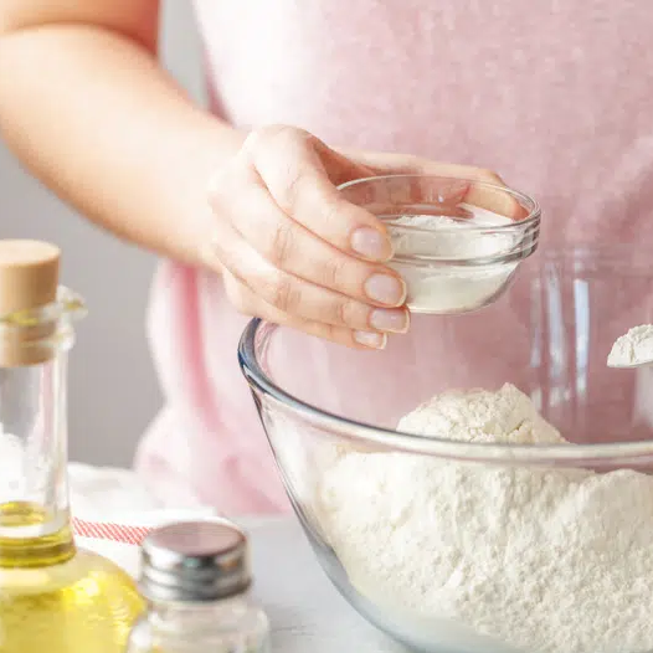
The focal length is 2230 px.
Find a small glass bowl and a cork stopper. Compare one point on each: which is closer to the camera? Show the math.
Small glass bowl: pixel (450, 248), depth ≈ 85.9 cm
Cork stopper: pixel (14, 294), depth ≈ 71.9 cm
Depths: 71.9 < 85.9
Closer to the camera: cork stopper
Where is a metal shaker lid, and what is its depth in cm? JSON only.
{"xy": [194, 562], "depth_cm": 68.5}
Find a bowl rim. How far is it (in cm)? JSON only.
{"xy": [616, 448], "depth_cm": 75.1}
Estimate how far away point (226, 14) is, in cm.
105.7
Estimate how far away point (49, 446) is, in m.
0.738
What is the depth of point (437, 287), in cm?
86.5
